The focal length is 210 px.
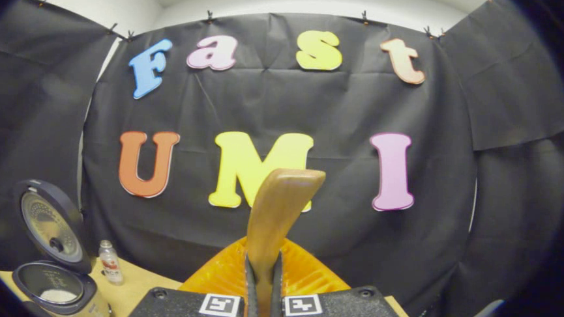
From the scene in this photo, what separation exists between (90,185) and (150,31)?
0.999 m

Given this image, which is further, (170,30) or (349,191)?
(170,30)

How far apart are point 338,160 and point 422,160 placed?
0.341m

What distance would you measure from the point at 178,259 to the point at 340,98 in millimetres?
944

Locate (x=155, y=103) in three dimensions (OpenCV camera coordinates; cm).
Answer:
(-53.4, -26.7, 74.4)

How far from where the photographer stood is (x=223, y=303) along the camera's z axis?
0.193 feet

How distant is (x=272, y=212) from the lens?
0.095m

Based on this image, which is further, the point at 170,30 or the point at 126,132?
the point at 170,30

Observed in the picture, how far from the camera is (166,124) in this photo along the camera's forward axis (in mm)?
738

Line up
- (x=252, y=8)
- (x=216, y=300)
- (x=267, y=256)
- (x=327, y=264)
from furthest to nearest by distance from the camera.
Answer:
(x=252, y=8)
(x=327, y=264)
(x=267, y=256)
(x=216, y=300)

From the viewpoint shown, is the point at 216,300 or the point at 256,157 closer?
the point at 216,300

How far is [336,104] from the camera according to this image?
760 mm

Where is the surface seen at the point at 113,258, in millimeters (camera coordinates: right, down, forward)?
(-506, 359, 413)

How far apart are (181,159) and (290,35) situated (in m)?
0.799

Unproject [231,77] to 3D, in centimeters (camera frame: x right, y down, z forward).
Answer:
(-20.6, -39.2, 80.4)

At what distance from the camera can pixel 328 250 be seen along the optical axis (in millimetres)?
642

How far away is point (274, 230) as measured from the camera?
97 mm

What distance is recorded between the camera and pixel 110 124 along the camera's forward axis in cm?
68.6

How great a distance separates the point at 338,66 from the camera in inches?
30.86

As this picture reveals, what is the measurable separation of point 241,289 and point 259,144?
69.1 centimetres

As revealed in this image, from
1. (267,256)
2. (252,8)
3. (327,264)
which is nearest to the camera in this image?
(267,256)

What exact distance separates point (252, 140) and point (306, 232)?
1.374ft

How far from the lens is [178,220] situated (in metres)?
0.674
